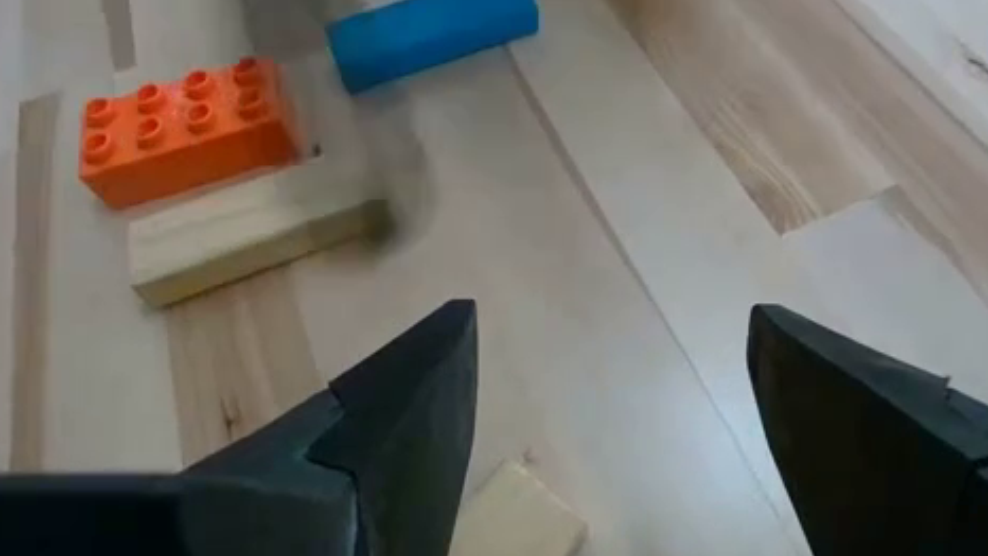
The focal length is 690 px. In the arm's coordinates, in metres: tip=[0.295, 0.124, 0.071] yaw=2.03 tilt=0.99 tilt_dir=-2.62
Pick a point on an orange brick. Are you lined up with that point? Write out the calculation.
Orange brick: at (198, 130)
Going straight down, the gripper lands at: (628, 467)
Gap right in the image: about -0.129 m
Gap up in the image: about 0.100 m
Image right, in the arm's axes = (cos(yaw), sin(yaw)) = (cos(2.03), sin(2.03)) = (-0.443, 0.896)
Image up, in the arm's axes = (-sin(yaw), cos(yaw)) = (-0.896, -0.443)
Move = gap right * image right + gap up * image up = -0.129 * (-0.443, 0.896) + 0.100 * (-0.896, -0.443) = (-0.032, -0.160) m
New position = tip + move = (0.295, 0.124) + (-0.032, -0.160) = (0.263, -0.036) m
Distance to move = sqrt((-0.032)^2 + (-0.160)^2) = 0.163 m
Lined up (within 0.02 m)? 0.163 >= 0.02, so no
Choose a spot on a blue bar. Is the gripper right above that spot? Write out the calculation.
Blue bar: at (456, 20)
Going straight down, the gripper lands at: (628, 467)
Gap right in the image: about -0.053 m
Gap up in the image: about 0.155 m
Image right, in the arm's axes = (cos(yaw), sin(yaw)) = (cos(2.03), sin(2.03)) = (-0.443, 0.896)
Image up, in the arm's axes = (-sin(yaw), cos(yaw)) = (-0.896, -0.443)
Move = gap right * image right + gap up * image up = -0.053 * (-0.443, 0.896) + 0.155 * (-0.896, -0.443) = (-0.115, -0.116) m
New position = tip + move = (0.295, 0.124) + (-0.115, -0.116) = (0.180, 0.008) m
Distance to move = sqrt((-0.115)^2 + (-0.116)^2) = 0.163 m
Lined up (within 0.02 m)? 0.163 >= 0.02, so no
